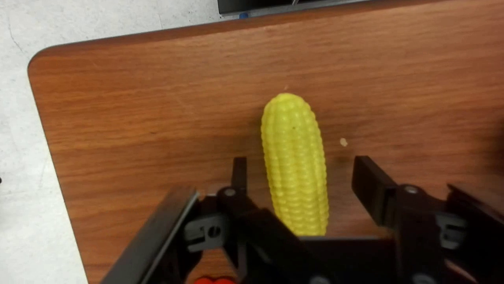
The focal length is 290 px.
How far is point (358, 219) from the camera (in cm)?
19.8
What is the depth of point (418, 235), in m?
0.090
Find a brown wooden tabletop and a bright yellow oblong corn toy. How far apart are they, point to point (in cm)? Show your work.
Brown wooden tabletop: at (157, 98), depth ≈ 18.5 cm
Bright yellow oblong corn toy: at (295, 157), depth ≈ 16.5 cm
Difference in the image plane ≈ 9.3 cm
Depth difference = 18.5 - 16.5 = 2.0 cm
Straight-line distance = √(difference in the image plane² + depth difference²) = √(9.3² + 2.0²) = 9.5 cm
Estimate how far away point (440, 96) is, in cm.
17.6
